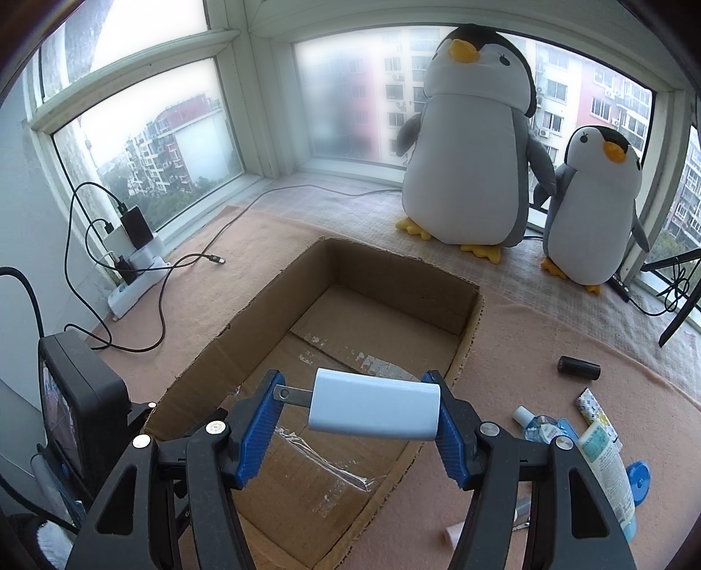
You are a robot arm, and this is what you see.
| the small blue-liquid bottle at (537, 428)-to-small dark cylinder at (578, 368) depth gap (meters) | 0.027 |
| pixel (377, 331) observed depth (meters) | 0.258 |
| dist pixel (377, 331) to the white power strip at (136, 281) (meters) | 0.380 |
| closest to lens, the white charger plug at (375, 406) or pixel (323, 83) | white charger plug at (375, 406) |
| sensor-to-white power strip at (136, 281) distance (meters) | 0.330 |
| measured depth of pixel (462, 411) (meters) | 0.084 |
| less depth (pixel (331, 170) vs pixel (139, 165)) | pixel (139, 165) |
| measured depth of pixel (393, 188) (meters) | 0.458 |
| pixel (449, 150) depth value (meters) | 0.258 |
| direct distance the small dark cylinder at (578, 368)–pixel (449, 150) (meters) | 0.273 |
